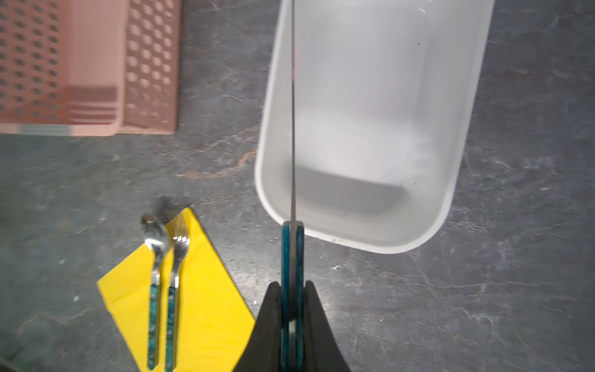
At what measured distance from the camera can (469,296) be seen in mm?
219

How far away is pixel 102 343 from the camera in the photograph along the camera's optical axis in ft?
1.051

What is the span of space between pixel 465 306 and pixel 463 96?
20.2 centimetres

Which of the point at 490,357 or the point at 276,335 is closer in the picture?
the point at 276,335

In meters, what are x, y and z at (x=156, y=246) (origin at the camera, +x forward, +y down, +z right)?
(0.280, 0.086, -0.182)

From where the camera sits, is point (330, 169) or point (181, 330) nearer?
point (330, 169)

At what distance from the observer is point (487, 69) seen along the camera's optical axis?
21.0cm

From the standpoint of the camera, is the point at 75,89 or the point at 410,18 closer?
the point at 410,18

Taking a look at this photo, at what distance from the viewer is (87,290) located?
1.066ft

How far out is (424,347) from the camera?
0.751ft

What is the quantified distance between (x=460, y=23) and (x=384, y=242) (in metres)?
0.186

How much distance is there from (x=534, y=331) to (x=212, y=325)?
358 mm

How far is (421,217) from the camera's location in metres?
0.185

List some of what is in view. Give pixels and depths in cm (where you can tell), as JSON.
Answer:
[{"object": "knife", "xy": [293, 129]}, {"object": "white tub", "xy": [444, 180], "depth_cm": 16.8}]

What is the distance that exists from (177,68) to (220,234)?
0.216m

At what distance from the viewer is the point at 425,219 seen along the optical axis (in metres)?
0.177

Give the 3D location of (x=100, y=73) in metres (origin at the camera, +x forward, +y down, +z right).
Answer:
(0.309, -0.145, -0.285)

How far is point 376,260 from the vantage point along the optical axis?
0.779 ft
